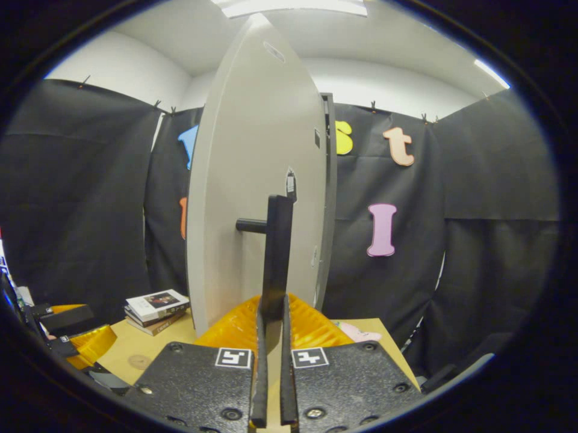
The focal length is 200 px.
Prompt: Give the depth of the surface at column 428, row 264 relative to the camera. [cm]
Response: 45.6

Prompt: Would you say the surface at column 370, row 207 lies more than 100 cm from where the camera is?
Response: No.

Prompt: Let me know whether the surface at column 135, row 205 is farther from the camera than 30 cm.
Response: Yes.

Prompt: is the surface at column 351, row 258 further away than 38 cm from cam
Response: Yes.

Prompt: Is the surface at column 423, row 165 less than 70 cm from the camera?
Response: Yes.

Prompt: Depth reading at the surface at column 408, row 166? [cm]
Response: 47.1

